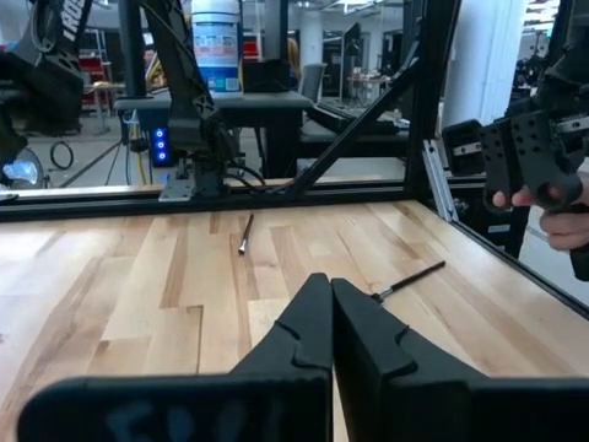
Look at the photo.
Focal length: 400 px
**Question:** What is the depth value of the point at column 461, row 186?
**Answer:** roughly 73.0 centimetres

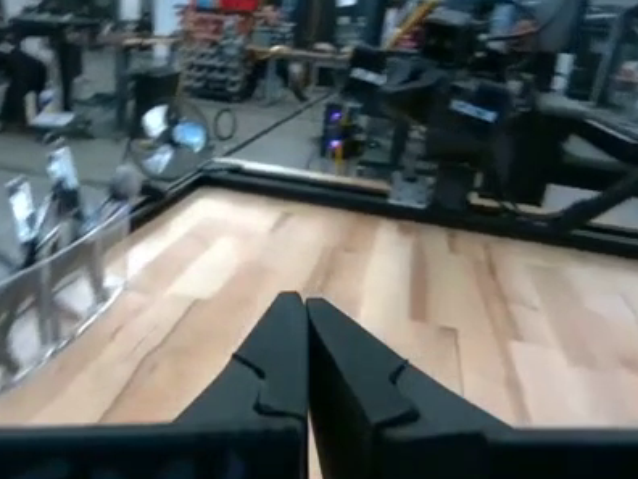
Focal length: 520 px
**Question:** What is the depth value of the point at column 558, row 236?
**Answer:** roughly 69.3 centimetres

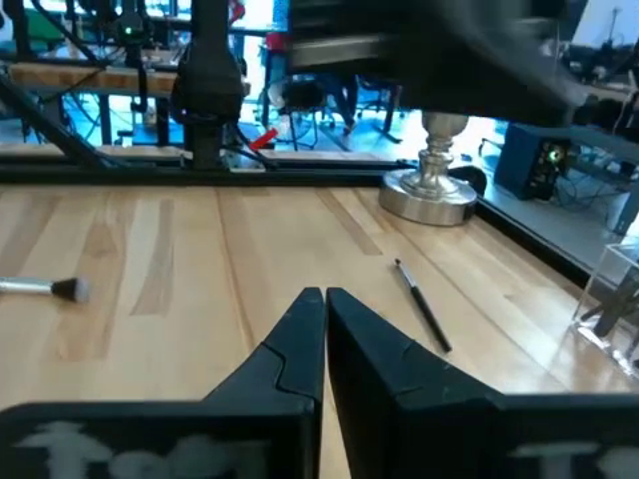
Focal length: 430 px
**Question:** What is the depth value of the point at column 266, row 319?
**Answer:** roughly 34.7 centimetres

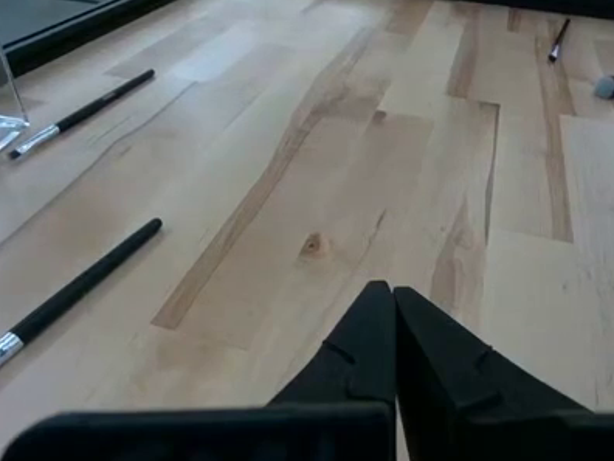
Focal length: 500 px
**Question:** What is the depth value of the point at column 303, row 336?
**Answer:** roughly 20.7 centimetres

